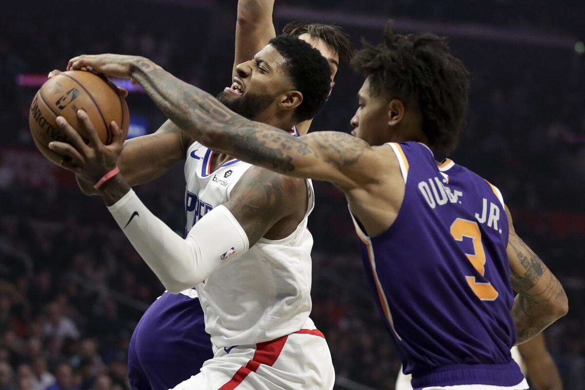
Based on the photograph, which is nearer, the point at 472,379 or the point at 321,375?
the point at 472,379

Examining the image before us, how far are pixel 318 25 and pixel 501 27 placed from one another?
98.2 feet

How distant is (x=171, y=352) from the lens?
7.30m

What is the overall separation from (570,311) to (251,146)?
21.7 metres

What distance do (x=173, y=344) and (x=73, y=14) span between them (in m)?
28.4

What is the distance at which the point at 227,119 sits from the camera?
543 cm

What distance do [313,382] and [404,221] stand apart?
1636mm

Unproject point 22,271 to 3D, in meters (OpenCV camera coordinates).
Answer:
(-3.95, 1.11, 22.87)

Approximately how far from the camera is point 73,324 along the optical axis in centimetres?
2069

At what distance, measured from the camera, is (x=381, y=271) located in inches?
205

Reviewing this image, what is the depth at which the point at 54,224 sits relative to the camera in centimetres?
2586

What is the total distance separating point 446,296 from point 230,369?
1.48 m

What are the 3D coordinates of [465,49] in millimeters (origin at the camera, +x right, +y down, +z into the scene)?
(4183, -3512, 37812)

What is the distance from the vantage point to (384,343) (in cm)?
2322

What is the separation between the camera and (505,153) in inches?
1315

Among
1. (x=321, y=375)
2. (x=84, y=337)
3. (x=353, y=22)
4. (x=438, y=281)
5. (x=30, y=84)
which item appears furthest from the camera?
(x=353, y=22)

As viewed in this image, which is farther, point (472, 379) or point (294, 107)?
point (294, 107)

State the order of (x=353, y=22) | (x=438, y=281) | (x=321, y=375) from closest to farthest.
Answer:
(x=438, y=281), (x=321, y=375), (x=353, y=22)

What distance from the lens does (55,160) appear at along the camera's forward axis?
5.39m

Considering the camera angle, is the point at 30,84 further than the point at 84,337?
Yes

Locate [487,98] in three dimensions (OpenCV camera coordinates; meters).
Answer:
(4.55, -2.25, 36.47)

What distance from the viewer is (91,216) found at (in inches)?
1049

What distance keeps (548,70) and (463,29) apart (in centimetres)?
257
